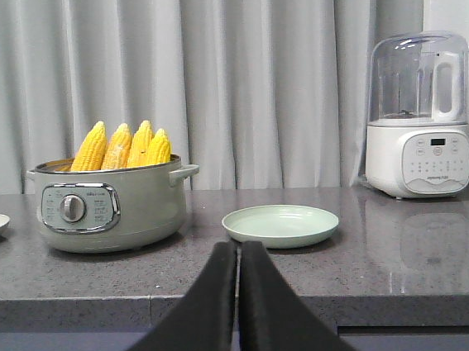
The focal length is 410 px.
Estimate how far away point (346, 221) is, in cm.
77.8
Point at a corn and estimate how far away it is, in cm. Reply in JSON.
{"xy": [89, 155], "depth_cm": 74.9}
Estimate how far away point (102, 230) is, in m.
0.603
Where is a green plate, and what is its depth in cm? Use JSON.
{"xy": [281, 225], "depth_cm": 73.6}
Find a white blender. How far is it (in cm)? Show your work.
Position in the image: (418, 149)
Opposite edges: (413, 34), (419, 196)
Apparent size = √((419 − 413)² + (196 − 34)²) = 162 px
True size ≈ 35.2 cm
Depth = focal length × true size ÷ apparent size = 410 × 35.2 ÷ 162 = 89.1 cm
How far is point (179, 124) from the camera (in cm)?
109.5
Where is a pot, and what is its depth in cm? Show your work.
Position in the image: (121, 209)
Opposite edges: (36, 207), (185, 201)
Apparent size = √((185 − 36)² + (207 − 201)²) = 149 px
True size ≈ 22.7 cm
Depth = focal length × true size ÷ apparent size = 410 × 22.7 ÷ 149 = 62.5 cm
